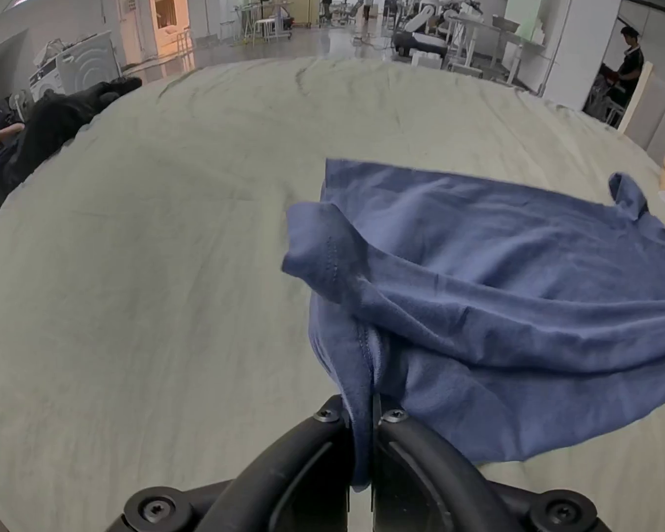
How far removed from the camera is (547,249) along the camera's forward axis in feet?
0.756

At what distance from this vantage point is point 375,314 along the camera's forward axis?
0.130 metres

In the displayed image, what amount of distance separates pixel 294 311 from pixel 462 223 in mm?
175

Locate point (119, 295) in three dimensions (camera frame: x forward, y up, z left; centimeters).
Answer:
(20.1, -2.4, 18.8)

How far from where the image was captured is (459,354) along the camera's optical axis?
0.144m

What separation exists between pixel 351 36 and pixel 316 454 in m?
5.736

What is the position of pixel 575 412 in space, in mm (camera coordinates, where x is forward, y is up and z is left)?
(127, -104, -169)

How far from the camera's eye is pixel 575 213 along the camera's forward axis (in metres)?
0.271

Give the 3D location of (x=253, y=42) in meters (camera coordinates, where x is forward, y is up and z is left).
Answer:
(3.908, 4.015, 1.526)

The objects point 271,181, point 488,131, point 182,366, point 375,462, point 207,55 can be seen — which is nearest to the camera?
point 375,462

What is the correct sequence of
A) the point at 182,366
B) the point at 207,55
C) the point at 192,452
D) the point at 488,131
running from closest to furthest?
the point at 192,452 < the point at 182,366 < the point at 488,131 < the point at 207,55

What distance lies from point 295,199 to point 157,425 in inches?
8.79

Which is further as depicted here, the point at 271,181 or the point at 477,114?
the point at 477,114

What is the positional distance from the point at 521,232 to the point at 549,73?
3.721 metres

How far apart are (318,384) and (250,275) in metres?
0.099

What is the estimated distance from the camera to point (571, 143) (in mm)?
437

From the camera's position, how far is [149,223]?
0.255 m

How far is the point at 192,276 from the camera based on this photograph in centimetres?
21.3

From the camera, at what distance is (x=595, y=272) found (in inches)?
8.36

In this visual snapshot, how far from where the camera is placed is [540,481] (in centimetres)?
10.8

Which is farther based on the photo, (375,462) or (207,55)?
(207,55)

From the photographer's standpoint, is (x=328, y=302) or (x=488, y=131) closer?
(x=328, y=302)

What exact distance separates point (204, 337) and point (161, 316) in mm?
45
